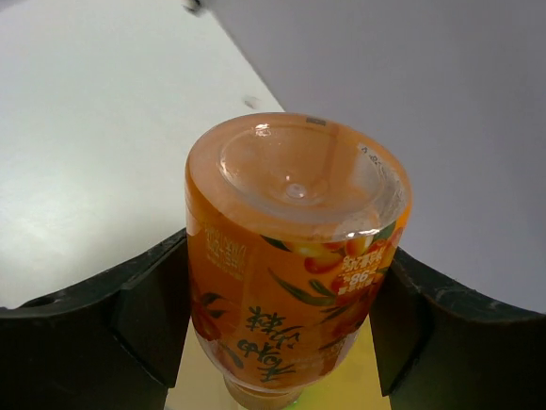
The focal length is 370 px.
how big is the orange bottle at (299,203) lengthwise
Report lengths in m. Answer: 0.086 metres
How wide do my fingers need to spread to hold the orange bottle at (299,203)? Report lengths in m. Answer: 0.055 metres
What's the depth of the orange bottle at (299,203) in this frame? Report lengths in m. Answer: 0.092 metres
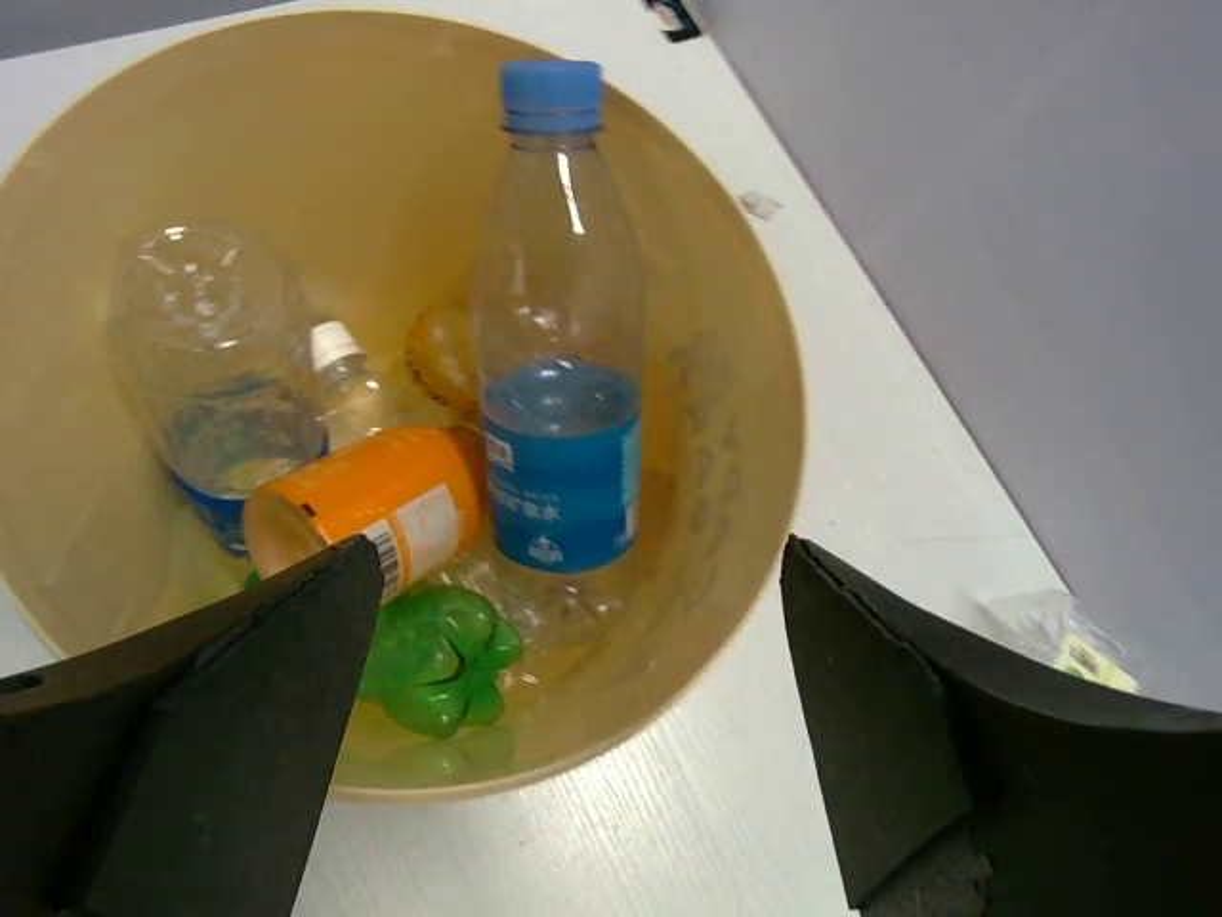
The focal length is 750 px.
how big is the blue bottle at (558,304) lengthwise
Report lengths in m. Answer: 0.197 metres
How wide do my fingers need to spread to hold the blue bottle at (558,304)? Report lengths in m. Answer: 0.062 metres
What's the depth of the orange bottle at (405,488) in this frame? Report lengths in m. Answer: 0.288 metres
